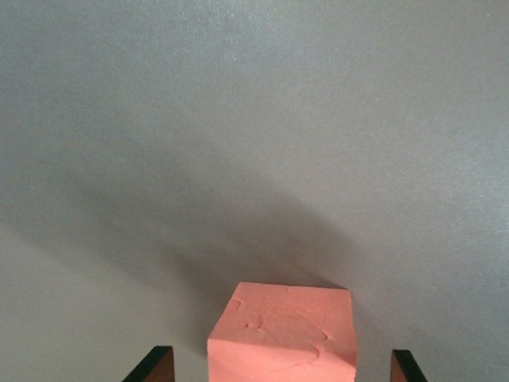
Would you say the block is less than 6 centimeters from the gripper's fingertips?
Yep.
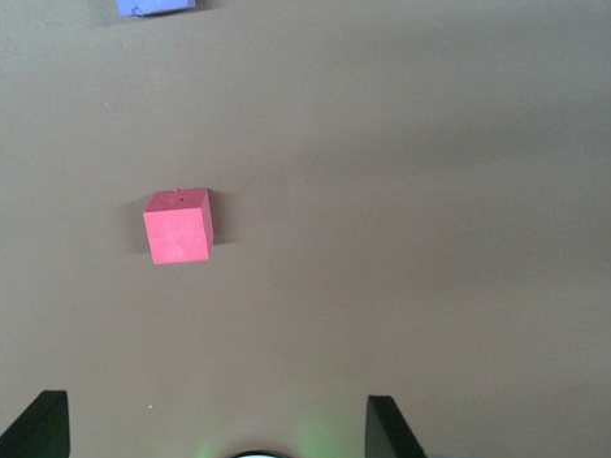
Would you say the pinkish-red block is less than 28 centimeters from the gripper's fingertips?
Nope.
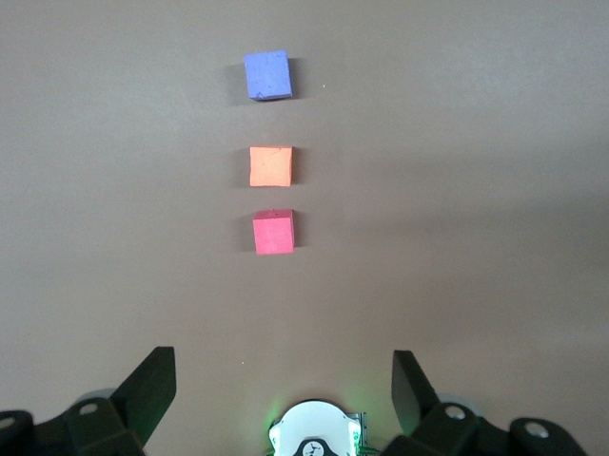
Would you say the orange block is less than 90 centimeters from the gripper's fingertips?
Yep.
